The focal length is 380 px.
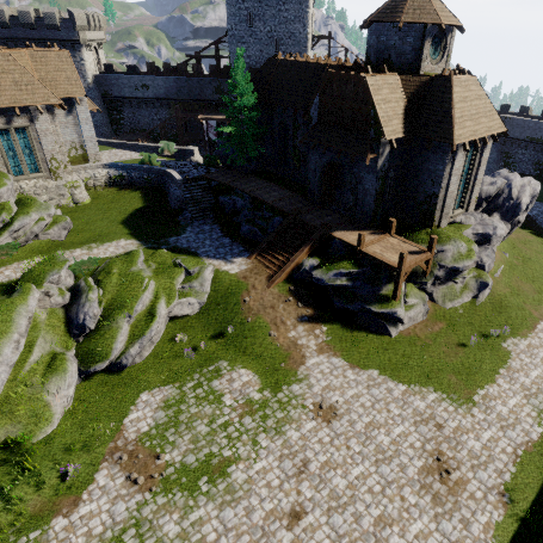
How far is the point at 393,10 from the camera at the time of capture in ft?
72.6

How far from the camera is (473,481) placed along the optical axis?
1452 cm

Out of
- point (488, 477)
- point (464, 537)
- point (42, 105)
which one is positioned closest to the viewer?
point (464, 537)

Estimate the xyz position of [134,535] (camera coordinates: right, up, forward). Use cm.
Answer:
(-459, -900, 1390)

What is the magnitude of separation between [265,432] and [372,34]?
24071mm

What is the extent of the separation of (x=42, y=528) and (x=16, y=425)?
455cm

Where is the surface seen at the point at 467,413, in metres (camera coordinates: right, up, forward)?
(9.19, -6.64, 17.10)

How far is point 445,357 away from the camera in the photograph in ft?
66.1

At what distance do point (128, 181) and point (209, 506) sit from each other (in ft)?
92.5

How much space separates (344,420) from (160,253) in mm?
15893

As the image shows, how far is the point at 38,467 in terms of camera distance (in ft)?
51.5

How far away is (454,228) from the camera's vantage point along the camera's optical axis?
81.5 feet

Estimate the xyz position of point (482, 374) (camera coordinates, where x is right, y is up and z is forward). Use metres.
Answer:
(11.12, -5.39, 19.05)

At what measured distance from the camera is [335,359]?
20.4 meters

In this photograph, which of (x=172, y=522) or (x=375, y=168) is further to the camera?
(x=375, y=168)

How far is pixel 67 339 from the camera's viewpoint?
2027 cm

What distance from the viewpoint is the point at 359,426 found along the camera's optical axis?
16873 millimetres

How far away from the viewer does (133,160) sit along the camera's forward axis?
3802cm

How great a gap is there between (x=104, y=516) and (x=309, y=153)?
22813mm

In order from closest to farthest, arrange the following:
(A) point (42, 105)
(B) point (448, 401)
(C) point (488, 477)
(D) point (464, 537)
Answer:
(D) point (464, 537), (C) point (488, 477), (B) point (448, 401), (A) point (42, 105)

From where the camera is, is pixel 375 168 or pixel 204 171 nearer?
pixel 375 168

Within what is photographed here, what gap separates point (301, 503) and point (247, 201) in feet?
67.6

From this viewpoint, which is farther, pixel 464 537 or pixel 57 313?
pixel 57 313
